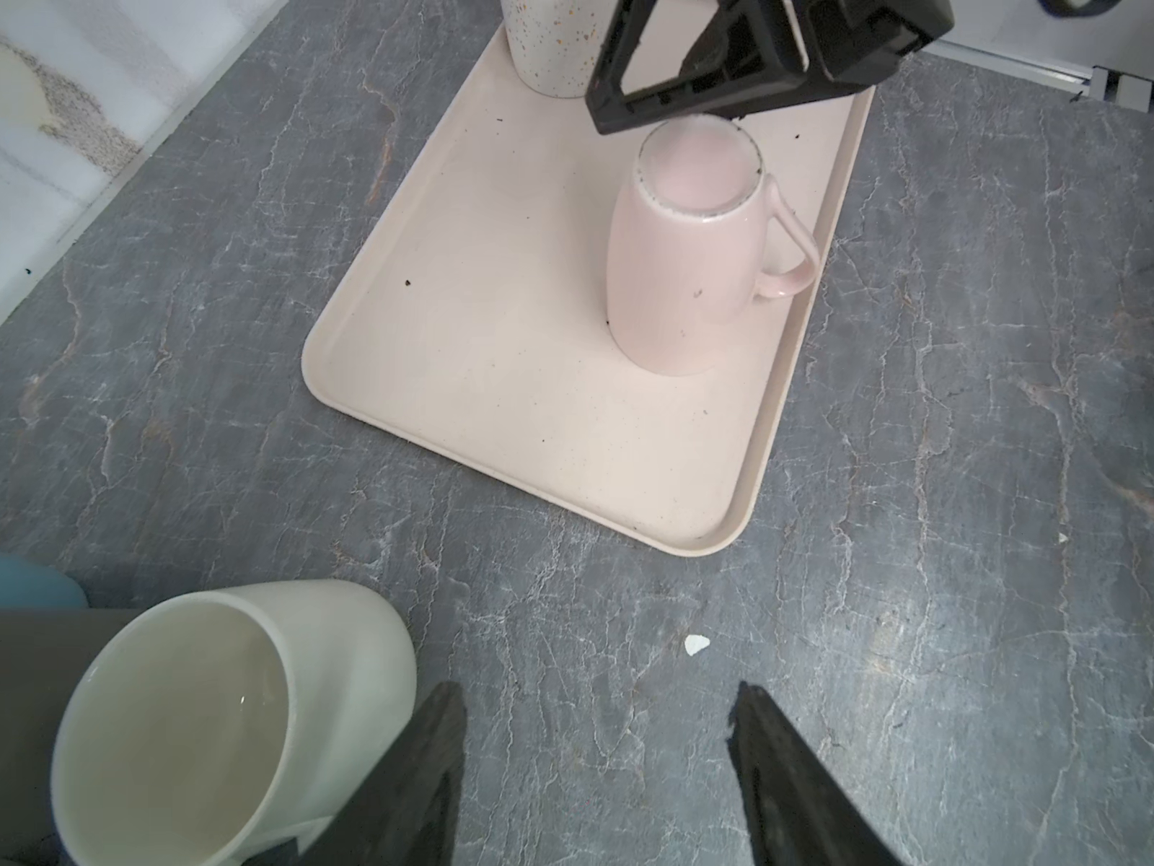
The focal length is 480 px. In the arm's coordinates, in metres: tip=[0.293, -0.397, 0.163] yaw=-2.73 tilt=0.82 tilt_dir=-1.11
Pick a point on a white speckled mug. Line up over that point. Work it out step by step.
White speckled mug: at (547, 45)
Going straight down, the gripper lands at: (614, 654)
Offset right in the image: about -0.040 m
Offset up in the image: about 0.346 m
Image right, in the arm's axes = (cos(yaw), sin(yaw)) = (cos(-2.73), sin(-2.73)) = (-0.916, -0.400)
Image up, in the arm's axes = (-sin(yaw), cos(yaw)) = (0.400, -0.916)
Move = offset right * image right + offset up * image up = -0.040 * (-0.916, -0.400) + 0.346 * (0.400, -0.916) = (0.175, -0.301) m
Target = tip + move = (0.293, -0.397) + (0.175, -0.301) = (0.468, -0.698) m
Distance to move = sqrt(0.175^2 + (-0.301)^2) = 0.348 m
Already lined up (within 0.02 m)? 0.348 >= 0.02, so no
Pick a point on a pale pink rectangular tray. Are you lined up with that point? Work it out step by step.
Pale pink rectangular tray: at (495, 359)
Going straight down, the gripper lands at: (614, 654)
Offset right in the image: about -0.069 m
Offset up in the image: about 0.151 m
Image right, in the arm's axes = (cos(yaw), sin(yaw)) = (cos(-2.73), sin(-2.73)) = (-0.916, -0.400)
Image up, in the arm's axes = (-sin(yaw), cos(yaw)) = (0.400, -0.916)
Move = offset right * image right + offset up * image up = -0.069 * (-0.916, -0.400) + 0.151 * (0.400, -0.916) = (0.124, -0.111) m
Target = tip + move = (0.293, -0.397) + (0.124, -0.111) = (0.417, -0.508) m
Distance to move = sqrt(0.124^2 + (-0.111)^2) = 0.166 m
Lined up (within 0.02 m)? 0.166 >= 0.02, so no
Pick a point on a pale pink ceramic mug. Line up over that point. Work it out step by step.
Pale pink ceramic mug: at (682, 269)
Going straight down, the gripper lands at: (614, 654)
Offset right in the image: about 0.033 m
Offset up in the image: about 0.148 m
Image right, in the arm's axes = (cos(yaw), sin(yaw)) = (cos(-2.73), sin(-2.73)) = (-0.916, -0.400)
Image up, in the arm's axes = (-sin(yaw), cos(yaw)) = (0.400, -0.916)
Move = offset right * image right + offset up * image up = 0.033 * (-0.916, -0.400) + 0.148 * (0.400, -0.916) = (0.029, -0.149) m
Target = tip + move = (0.293, -0.397) + (0.029, -0.149) = (0.322, -0.546) m
Distance to move = sqrt(0.029^2 + (-0.149)^2) = 0.152 m
Already lined up (within 0.02 m)? 0.152 >= 0.02, so no
